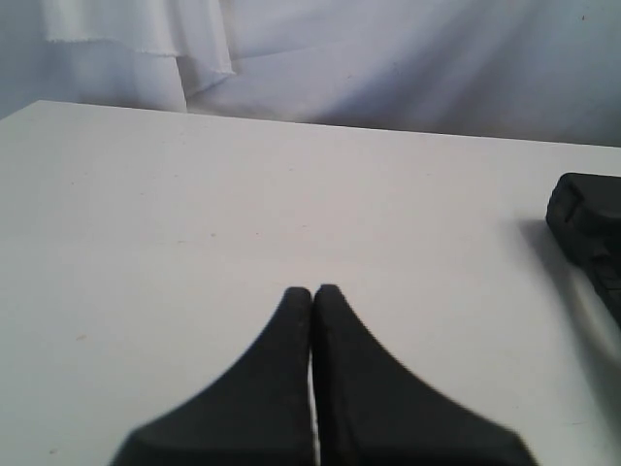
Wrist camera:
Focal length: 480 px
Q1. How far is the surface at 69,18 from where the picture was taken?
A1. Close to 793 millimeters.

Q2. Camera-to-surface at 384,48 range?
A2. The depth is 800 millimeters.

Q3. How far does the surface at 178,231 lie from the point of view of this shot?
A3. Approximately 470 millimeters.

